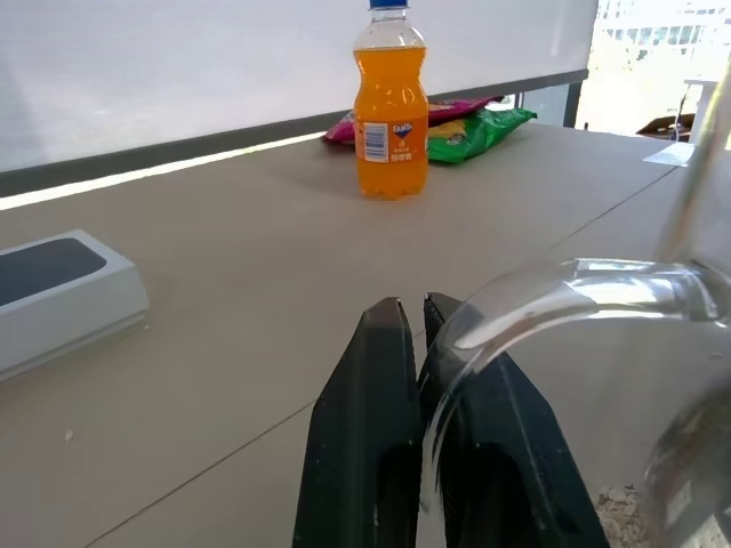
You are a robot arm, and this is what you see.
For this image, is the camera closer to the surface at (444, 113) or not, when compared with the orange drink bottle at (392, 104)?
nope
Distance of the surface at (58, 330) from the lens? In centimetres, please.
It's 21.8 cm away.
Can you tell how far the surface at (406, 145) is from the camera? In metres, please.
About 0.379 m.
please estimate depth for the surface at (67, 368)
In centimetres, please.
21.6 cm, roughly.
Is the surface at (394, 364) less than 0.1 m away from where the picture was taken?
yep
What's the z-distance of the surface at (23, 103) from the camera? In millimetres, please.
Depth: 514 mm.
